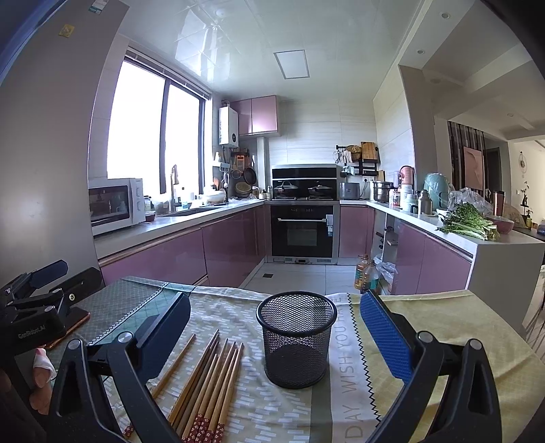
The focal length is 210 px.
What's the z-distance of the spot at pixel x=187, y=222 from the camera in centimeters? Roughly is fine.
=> Approximately 106 centimeters
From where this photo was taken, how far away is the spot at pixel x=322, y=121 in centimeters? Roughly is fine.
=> Approximately 256 centimeters
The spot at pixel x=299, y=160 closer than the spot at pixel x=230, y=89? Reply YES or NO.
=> NO
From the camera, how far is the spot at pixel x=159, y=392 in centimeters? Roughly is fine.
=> Approximately 17 centimeters
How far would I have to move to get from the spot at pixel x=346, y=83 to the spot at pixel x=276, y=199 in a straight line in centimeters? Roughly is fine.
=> Approximately 174 centimeters
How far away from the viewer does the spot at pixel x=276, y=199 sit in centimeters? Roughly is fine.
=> Approximately 255 centimeters
